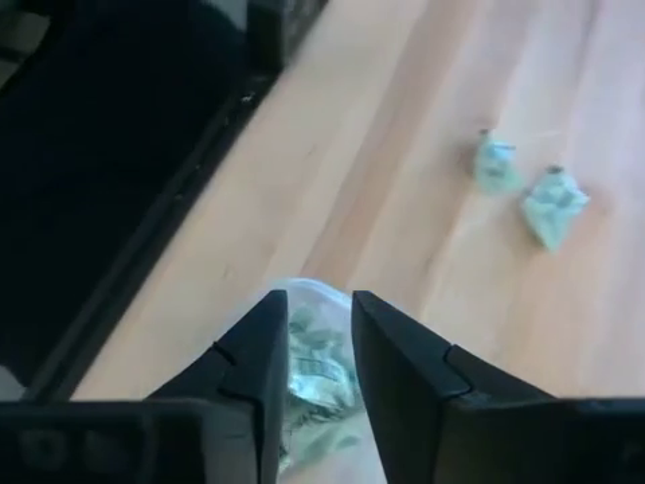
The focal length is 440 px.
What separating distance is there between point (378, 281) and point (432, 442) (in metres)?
0.181

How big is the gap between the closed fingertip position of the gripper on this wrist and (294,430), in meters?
0.105

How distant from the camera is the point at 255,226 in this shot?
0.247m

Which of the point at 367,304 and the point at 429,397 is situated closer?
the point at 429,397

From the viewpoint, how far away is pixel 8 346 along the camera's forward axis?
0.378 m

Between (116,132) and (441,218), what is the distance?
331 mm

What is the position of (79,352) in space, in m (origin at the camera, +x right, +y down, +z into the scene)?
(-0.121, 0.055, 0.209)

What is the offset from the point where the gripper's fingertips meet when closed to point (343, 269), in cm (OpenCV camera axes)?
(0.9, -0.3, 13.8)

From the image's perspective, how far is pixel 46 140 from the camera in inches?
15.92

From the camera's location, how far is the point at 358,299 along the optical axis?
0.105 metres

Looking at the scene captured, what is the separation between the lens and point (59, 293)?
37.8 centimetres

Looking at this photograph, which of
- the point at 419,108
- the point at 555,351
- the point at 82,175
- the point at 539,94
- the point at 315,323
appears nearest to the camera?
the point at 315,323

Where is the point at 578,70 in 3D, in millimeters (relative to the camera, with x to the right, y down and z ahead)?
(185, -124, 330)

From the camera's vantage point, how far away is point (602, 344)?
258 millimetres

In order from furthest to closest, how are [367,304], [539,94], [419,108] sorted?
[539,94] → [419,108] → [367,304]

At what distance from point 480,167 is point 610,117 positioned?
119 mm

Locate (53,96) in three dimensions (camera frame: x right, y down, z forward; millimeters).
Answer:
(-270, -146, 416)

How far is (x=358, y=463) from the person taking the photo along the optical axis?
0.212 meters

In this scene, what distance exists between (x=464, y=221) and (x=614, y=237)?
9.7 cm

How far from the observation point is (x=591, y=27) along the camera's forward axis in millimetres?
348

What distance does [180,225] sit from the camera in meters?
0.241

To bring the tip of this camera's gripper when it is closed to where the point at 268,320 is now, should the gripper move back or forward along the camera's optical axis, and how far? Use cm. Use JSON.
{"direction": "back", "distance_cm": 2.3}

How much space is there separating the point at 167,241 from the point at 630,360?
10.51 inches

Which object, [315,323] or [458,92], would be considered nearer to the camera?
[315,323]

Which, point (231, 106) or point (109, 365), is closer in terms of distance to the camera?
point (109, 365)

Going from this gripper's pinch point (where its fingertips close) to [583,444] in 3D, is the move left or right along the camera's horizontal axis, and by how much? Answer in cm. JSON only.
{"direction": "right", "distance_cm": 2.2}

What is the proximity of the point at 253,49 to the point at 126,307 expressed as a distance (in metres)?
0.168
